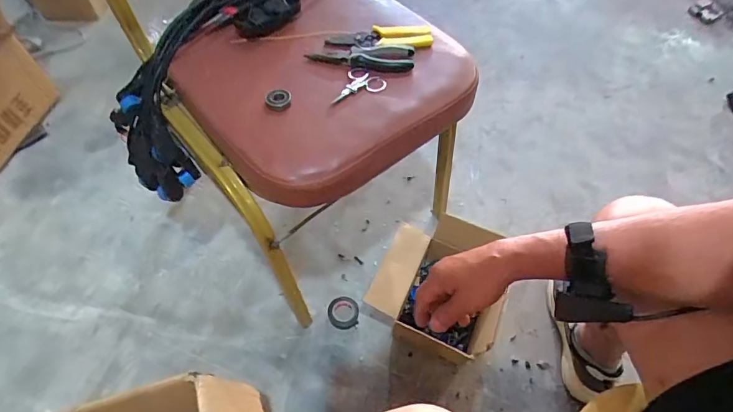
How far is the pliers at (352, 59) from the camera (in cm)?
60.7
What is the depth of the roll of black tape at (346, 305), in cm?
85.1
